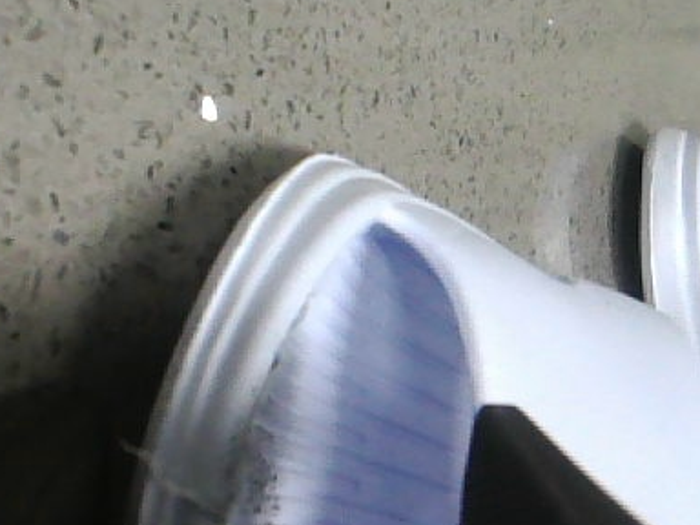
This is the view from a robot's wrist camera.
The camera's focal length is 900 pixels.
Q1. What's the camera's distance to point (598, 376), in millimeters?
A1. 173 mm

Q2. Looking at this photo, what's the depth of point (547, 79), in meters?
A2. 0.277 m

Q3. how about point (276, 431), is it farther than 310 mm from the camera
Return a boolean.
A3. false

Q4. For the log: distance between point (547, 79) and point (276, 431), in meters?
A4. 0.176 m

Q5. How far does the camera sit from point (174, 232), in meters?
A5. 0.144 m

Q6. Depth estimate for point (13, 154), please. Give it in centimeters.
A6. 11.7 cm

